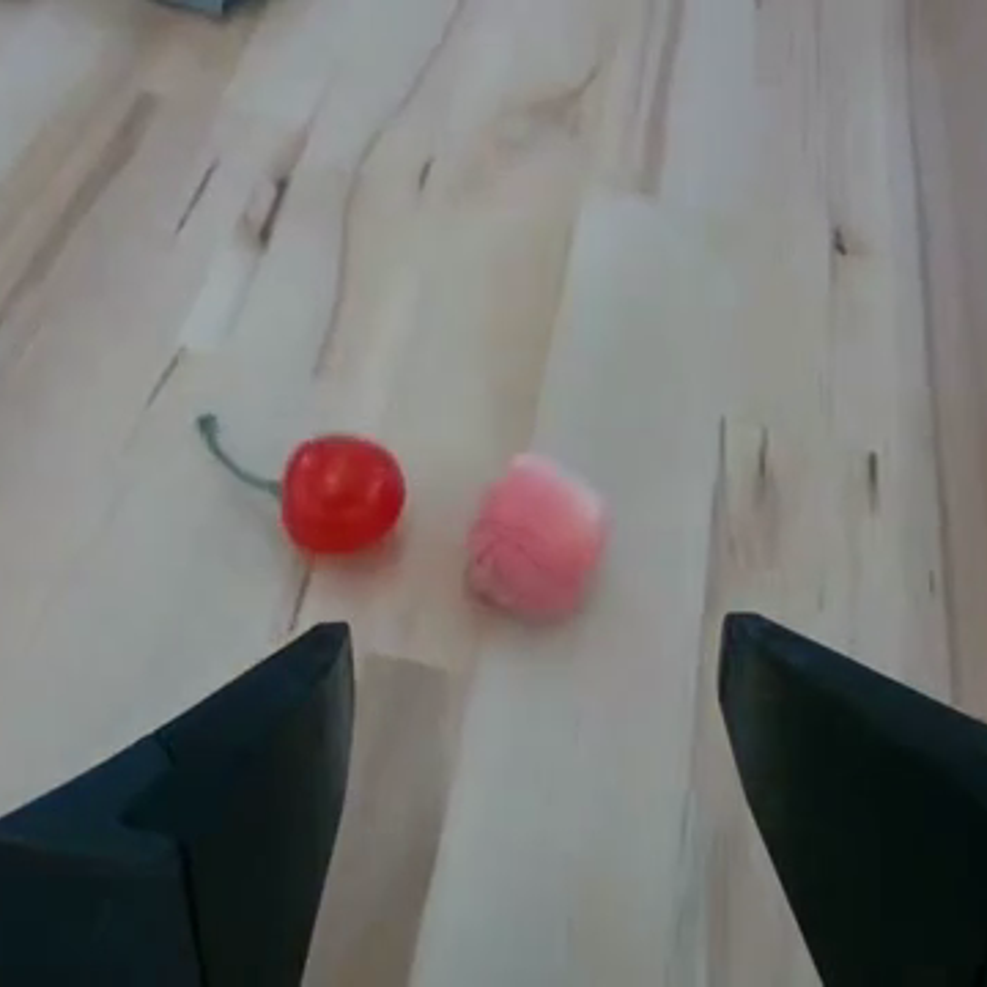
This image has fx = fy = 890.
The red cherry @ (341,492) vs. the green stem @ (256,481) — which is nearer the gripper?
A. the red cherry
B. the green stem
A
